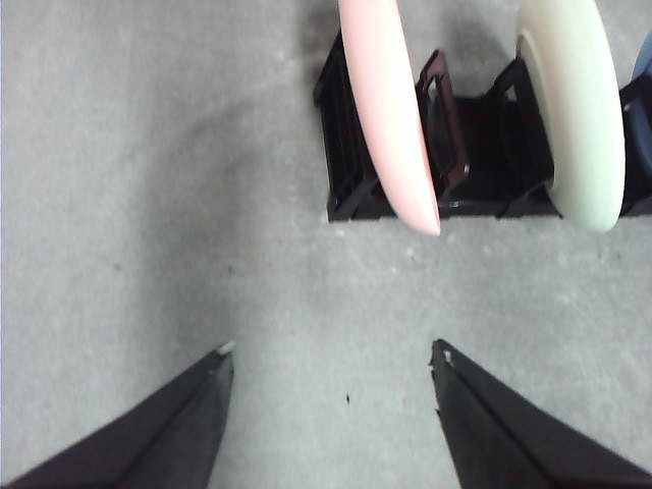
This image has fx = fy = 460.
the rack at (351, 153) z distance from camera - 31.9 centimetres
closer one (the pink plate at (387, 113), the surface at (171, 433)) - the surface at (171, 433)
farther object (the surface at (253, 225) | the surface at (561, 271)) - the surface at (561, 271)
